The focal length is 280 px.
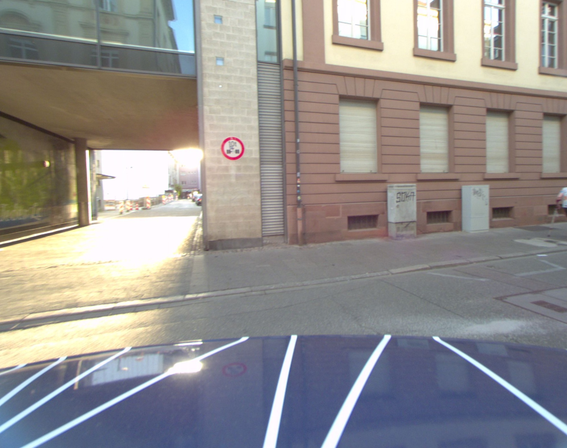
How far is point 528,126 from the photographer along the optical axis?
891 centimetres

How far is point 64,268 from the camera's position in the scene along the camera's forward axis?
6282 millimetres

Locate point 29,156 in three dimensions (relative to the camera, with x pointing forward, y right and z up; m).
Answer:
(10.65, -9.53, 2.58)

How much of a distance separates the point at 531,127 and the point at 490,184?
9.10 feet

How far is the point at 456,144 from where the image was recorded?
823 centimetres

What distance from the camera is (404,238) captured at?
299 inches

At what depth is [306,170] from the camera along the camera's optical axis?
7.07m

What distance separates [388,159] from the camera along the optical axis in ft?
25.1

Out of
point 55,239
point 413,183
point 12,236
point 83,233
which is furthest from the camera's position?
point 83,233

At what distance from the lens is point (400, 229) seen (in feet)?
24.8

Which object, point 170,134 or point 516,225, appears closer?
point 516,225

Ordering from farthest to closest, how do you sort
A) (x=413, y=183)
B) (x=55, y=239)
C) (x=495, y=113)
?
(x=55, y=239), (x=495, y=113), (x=413, y=183)

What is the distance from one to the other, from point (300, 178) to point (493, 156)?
708 cm

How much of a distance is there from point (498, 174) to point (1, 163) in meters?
16.5

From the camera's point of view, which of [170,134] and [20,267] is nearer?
[20,267]

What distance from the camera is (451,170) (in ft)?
27.9

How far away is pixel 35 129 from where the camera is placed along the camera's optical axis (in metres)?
10.9

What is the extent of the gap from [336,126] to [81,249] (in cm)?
809

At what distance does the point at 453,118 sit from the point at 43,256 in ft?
40.4

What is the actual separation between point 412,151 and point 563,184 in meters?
6.78

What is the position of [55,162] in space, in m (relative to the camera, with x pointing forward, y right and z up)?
(12.37, -9.97, 2.74)

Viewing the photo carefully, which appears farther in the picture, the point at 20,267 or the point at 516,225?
the point at 516,225

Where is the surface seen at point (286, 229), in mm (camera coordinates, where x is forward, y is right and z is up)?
(7171, 107, -131)
